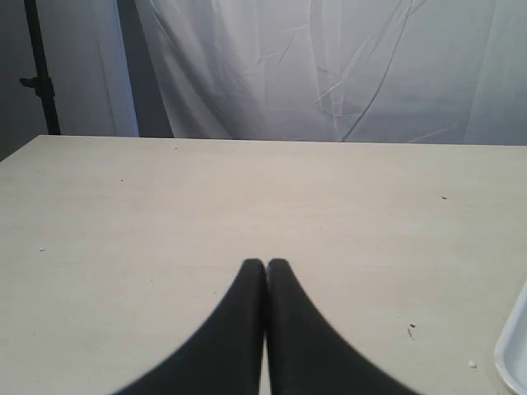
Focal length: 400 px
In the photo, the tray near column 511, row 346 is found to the right of the gripper.
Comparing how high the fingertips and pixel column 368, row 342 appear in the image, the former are higher.
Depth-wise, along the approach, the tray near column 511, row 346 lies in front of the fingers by 15.1 cm.
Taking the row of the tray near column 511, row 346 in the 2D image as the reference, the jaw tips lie above it.
